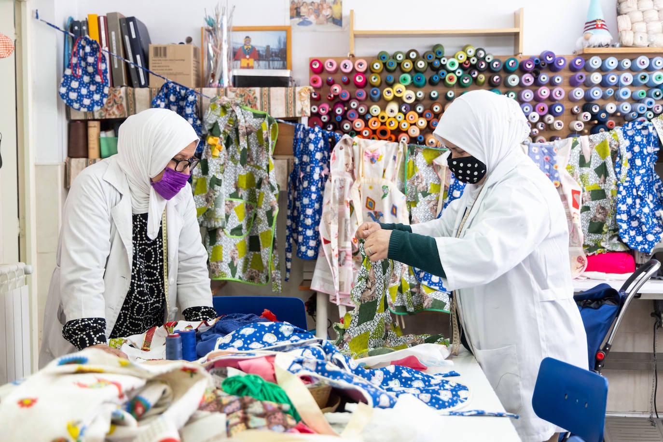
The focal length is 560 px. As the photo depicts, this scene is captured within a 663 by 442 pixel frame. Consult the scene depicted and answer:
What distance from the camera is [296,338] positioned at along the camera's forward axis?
1548mm

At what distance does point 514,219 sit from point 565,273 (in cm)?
32

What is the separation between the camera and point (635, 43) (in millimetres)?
3605

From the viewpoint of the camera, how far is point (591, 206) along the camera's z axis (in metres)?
3.57

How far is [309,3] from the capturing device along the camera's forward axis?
12.6 ft

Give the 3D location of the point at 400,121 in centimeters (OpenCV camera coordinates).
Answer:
(45, -65, 369)

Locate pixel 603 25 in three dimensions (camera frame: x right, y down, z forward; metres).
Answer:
(1.74, -1.26, 3.59)

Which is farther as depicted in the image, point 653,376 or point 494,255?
point 653,376

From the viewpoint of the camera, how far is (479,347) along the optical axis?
191cm

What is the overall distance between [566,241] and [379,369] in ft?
2.68

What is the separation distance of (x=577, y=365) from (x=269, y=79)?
2509 millimetres

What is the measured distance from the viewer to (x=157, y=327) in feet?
6.55

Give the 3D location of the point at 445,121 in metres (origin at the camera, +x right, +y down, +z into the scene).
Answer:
(0.41, -0.36, 2.03)

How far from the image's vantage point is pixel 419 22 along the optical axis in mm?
3816

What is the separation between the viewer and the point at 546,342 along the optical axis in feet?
6.04

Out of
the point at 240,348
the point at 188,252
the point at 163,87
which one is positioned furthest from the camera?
the point at 163,87

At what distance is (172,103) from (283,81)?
71cm

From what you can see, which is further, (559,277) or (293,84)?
(293,84)

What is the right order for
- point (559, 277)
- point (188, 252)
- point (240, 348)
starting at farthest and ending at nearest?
1. point (188, 252)
2. point (559, 277)
3. point (240, 348)

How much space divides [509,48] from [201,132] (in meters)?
2.11

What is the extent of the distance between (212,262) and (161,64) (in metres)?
1.31

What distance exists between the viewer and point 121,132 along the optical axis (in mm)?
2199
